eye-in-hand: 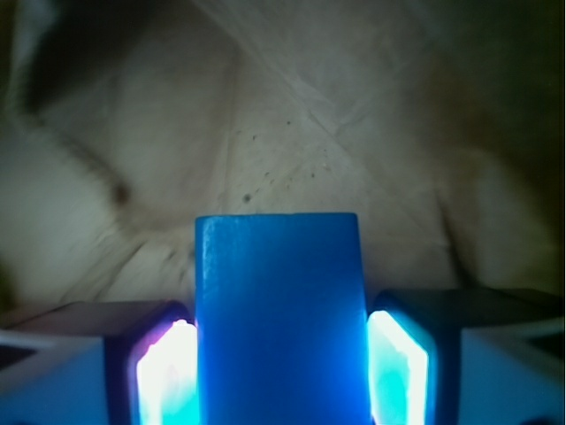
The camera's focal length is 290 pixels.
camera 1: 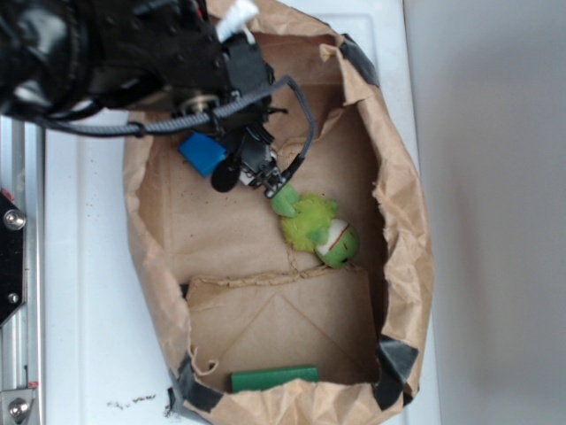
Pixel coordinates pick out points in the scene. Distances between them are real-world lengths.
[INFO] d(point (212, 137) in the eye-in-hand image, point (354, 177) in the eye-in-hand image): 2.1 inches
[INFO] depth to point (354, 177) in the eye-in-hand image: 4.2 inches
